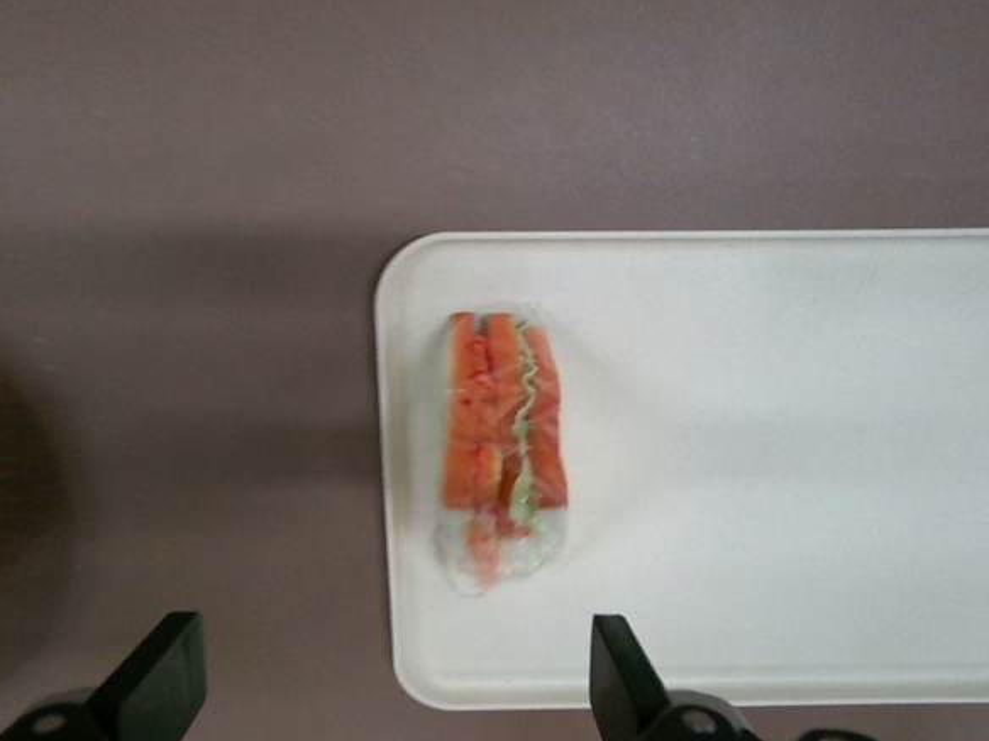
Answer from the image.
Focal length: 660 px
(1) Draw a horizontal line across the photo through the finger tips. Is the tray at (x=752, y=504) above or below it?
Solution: Above.
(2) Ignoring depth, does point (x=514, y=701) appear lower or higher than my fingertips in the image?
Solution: Lower.
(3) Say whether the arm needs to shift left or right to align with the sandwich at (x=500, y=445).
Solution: Right.
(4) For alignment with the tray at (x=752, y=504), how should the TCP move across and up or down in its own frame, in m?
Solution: Right: 0.172 m and down: 0.027 m.
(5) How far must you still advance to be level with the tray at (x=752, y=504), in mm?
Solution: 179 mm.
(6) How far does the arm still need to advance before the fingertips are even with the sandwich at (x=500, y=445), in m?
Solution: 0.088 m.
